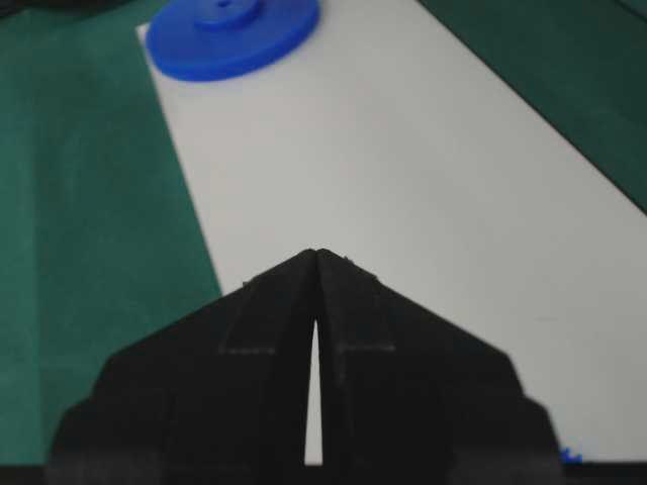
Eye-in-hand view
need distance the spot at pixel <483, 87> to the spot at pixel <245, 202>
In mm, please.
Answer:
The distance is about 169mm.
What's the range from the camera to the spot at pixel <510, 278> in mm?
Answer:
It's about 327mm away.
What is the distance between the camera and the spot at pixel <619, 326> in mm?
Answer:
It's 293mm away.
